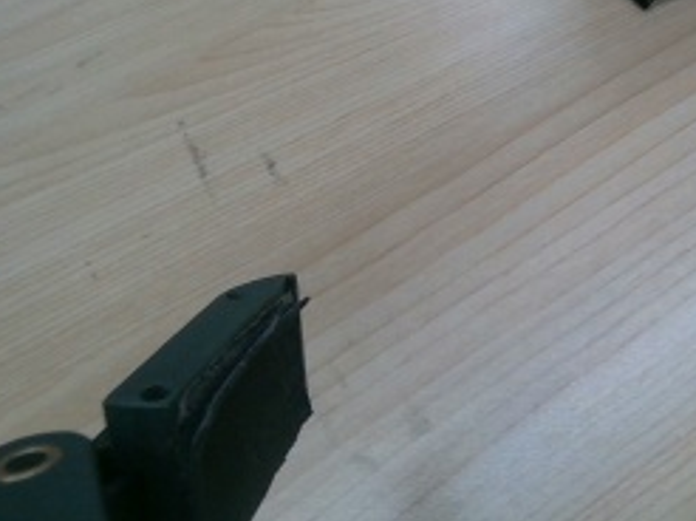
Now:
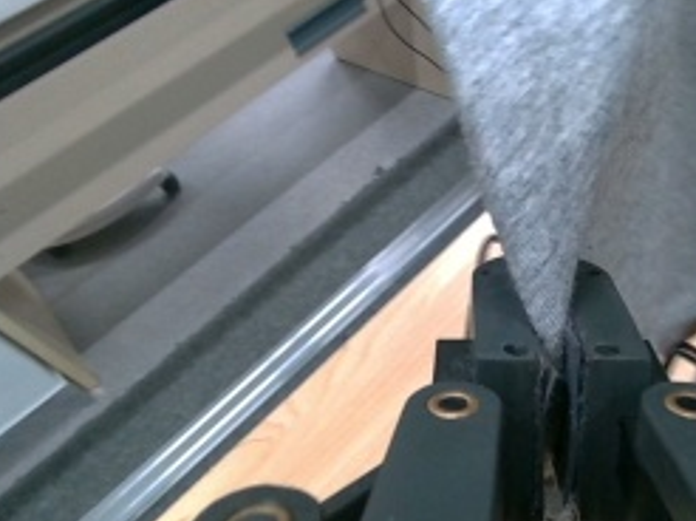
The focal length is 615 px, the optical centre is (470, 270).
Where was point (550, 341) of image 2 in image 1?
moved
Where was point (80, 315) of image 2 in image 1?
out of view
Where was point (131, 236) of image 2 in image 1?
out of view
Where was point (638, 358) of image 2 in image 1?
on the gripper
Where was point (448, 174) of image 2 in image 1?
out of view
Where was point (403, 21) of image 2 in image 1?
out of view
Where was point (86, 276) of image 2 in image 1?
out of view
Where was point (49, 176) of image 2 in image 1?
out of view
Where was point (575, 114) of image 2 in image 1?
out of view
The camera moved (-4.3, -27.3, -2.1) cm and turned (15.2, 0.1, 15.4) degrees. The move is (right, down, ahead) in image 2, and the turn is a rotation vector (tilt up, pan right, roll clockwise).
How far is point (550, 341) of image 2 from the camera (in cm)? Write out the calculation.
Same point in image 1: it moved, so can't triangulate
Depth by eye: about 8.7 cm
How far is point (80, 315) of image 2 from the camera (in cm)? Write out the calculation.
Same point in image 1: out of view, so can't triangulate
Depth by eye: about 149.9 cm
